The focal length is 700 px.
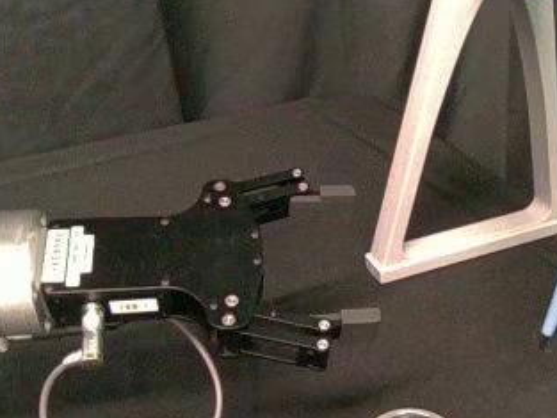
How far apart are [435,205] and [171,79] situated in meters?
0.31

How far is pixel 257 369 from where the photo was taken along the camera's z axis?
16.48 inches

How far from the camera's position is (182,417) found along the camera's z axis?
38.7cm

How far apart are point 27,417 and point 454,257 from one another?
0.988ft

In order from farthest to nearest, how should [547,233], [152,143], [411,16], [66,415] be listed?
[411,16] → [152,143] → [547,233] → [66,415]

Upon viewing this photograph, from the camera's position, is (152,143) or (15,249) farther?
(152,143)

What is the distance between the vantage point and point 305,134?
722 millimetres

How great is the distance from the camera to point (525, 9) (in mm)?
437

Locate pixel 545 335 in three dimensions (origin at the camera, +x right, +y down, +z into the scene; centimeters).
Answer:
(13.0, 6.1, 32.8)

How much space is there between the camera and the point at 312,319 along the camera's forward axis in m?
0.32

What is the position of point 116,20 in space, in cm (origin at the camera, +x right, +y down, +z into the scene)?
(-14.7, -17.2, 69.0)

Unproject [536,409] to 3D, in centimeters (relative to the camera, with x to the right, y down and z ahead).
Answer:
(14.6, 11.3, 37.5)

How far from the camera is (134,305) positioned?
0.32m

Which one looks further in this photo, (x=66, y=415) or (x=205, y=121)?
(x=205, y=121)

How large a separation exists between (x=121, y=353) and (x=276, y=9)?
0.44m

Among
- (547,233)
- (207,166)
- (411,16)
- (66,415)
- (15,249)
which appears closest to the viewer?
(15,249)

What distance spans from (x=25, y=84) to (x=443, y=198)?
1.308 ft

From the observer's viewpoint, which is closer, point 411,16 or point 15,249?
point 15,249

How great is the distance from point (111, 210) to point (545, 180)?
0.35m

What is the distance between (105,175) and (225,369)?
1.016 feet

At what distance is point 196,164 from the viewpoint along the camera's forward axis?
2.234ft

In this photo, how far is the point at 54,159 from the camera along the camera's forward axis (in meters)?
0.71

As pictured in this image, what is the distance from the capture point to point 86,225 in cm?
33.5
